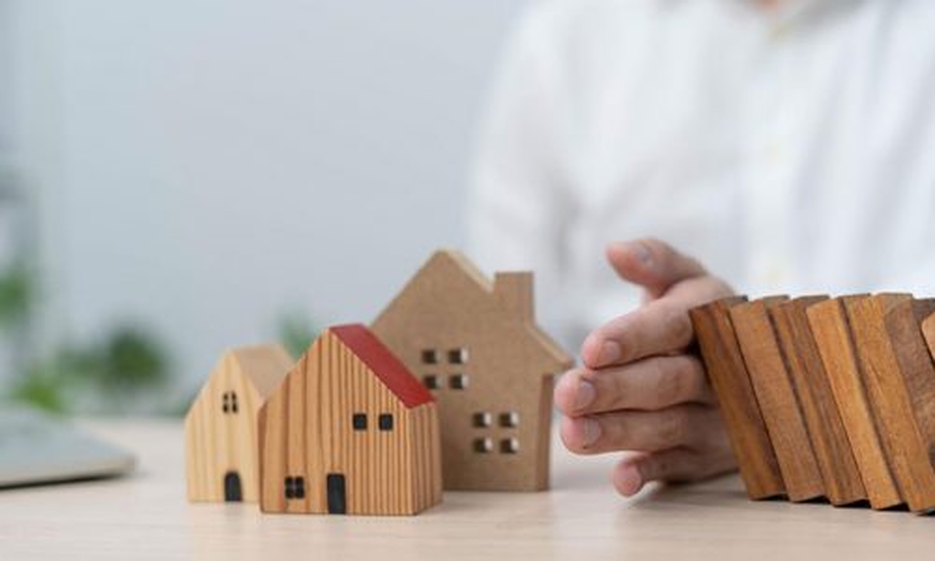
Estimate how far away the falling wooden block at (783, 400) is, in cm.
77.6
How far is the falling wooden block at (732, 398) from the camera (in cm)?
79.1
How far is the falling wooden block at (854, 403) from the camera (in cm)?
75.2
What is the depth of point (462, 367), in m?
0.829
